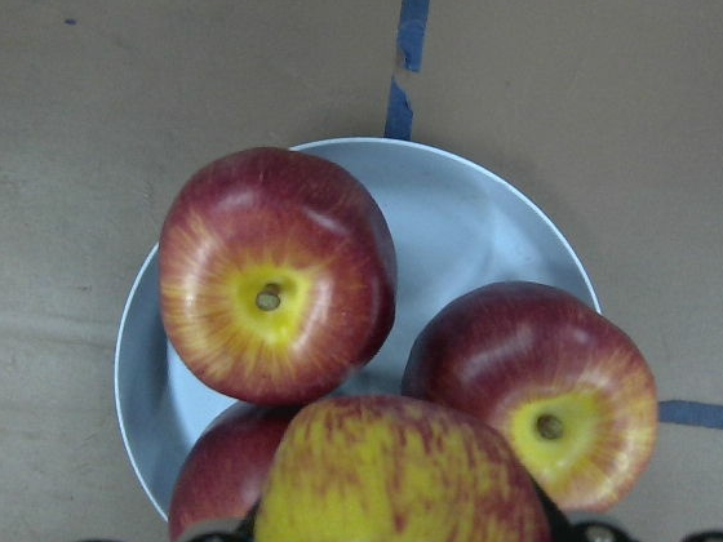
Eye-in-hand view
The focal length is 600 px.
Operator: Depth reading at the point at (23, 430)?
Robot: approx. 24.5 centimetres
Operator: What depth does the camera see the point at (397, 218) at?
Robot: approx. 22.8 centimetres
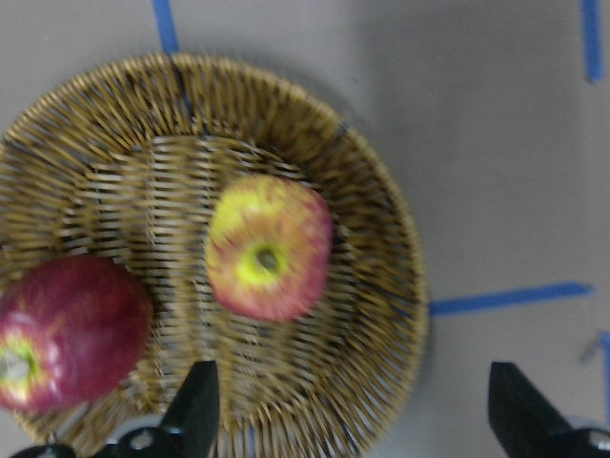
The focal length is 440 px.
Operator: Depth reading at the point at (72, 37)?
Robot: approx. 25.3 centimetres
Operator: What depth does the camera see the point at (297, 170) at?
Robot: approx. 25.4 centimetres
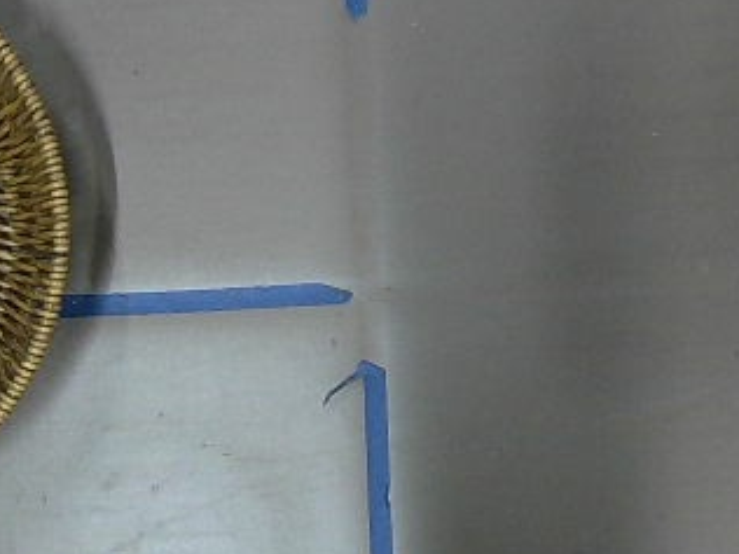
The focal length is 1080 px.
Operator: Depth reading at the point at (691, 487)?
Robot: approx. 47.1 centimetres
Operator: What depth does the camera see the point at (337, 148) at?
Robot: approx. 48.0 centimetres
